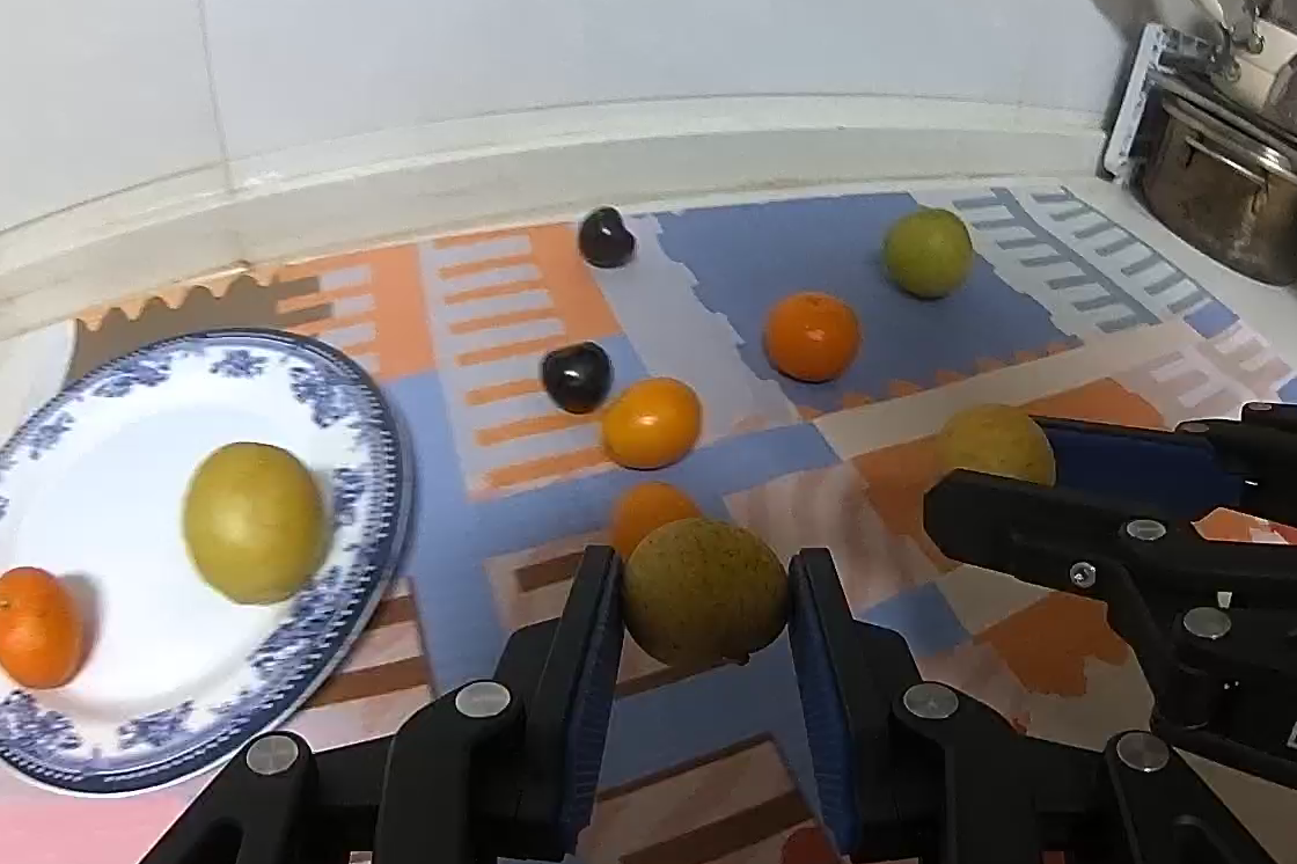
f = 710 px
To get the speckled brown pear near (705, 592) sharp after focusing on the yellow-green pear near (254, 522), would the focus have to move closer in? Yes
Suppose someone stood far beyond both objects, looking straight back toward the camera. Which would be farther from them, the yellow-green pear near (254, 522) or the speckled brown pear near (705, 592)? The speckled brown pear
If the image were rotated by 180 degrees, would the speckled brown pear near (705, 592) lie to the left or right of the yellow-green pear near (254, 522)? Left
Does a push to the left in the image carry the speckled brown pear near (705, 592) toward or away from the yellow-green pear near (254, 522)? Toward
